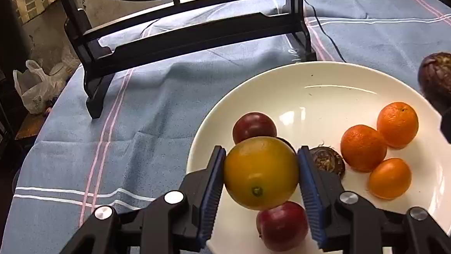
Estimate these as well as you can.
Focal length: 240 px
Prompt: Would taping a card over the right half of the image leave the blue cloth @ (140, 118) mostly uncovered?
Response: yes

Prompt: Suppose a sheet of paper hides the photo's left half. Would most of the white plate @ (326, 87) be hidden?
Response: no

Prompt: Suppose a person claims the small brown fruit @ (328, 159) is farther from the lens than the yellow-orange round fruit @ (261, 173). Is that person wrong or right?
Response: right

